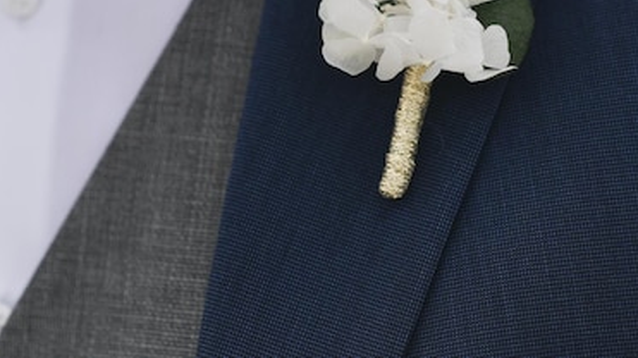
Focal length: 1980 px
1. Compute the real length of the gold twine wrapped stem near column 404, row 133. Use mm.
Roughly 35mm
